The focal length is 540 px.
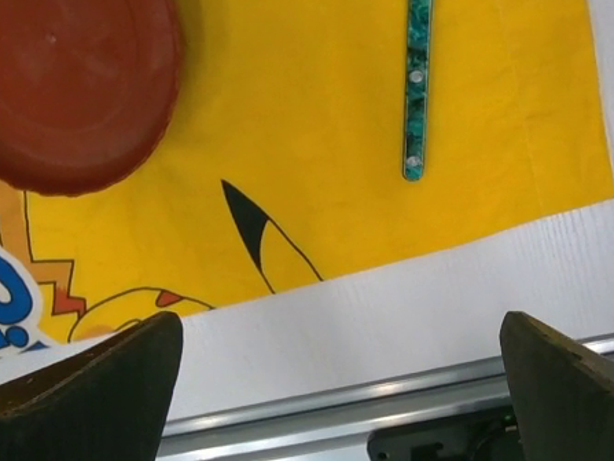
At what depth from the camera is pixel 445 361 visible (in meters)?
0.347

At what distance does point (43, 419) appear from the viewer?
84 mm

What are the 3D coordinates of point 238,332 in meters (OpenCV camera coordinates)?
(-0.045, 0.068, 0.365)

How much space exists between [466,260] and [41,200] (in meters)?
0.268

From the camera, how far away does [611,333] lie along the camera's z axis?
1.057 ft

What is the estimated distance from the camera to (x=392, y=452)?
372 millimetres

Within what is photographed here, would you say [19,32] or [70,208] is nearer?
[19,32]

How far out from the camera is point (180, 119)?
0.320m

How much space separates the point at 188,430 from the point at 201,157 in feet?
0.682

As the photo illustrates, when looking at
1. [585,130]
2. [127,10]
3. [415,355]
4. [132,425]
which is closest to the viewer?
[132,425]

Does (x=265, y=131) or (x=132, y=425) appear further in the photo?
(x=265, y=131)

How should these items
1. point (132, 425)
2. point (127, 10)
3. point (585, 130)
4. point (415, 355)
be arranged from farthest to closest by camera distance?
point (415, 355) > point (127, 10) > point (585, 130) > point (132, 425)

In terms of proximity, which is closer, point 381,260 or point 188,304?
point 381,260

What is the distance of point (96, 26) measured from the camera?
12.12 inches

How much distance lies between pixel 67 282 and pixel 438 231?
9.74 inches

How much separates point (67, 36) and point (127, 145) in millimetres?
66

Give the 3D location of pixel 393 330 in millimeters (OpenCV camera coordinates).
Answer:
(57, 65, 346)

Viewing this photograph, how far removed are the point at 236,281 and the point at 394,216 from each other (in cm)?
11.0

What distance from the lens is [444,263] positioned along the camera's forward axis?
323 millimetres

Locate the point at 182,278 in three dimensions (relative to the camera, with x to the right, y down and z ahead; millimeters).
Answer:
(-80, 31, 356)

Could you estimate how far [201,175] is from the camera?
1.080ft

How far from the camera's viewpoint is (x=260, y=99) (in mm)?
308

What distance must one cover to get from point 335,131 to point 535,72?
4.39 inches
